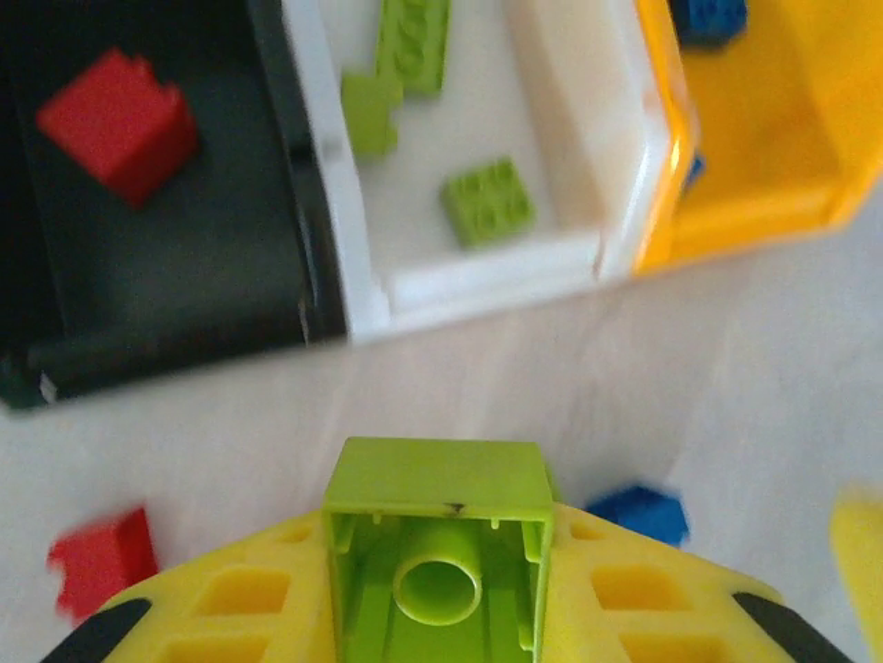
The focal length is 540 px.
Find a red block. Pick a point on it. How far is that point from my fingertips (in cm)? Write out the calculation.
Where the fingertips would meet: pixel (438, 538), depth: about 9.3 cm
Red block: pixel (127, 127), depth: about 19.5 cm
Forward = object depth - fingertip depth = 19.5 - 9.3 = 10.2 cm
Right of the fingertips: about -11.2 cm
Down from the fingertips: about -11.0 cm
Total distance = sqrt(forward^2 + right^2 + down^2) = sqrt(10.2^2 + (-11.2)^2 + (-11.0)^2) = 18.7 cm
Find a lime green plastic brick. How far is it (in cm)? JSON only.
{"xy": [439, 524], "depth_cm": 8.3}
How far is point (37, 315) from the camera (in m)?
0.198
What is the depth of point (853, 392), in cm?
28.6
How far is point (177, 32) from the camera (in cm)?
23.3
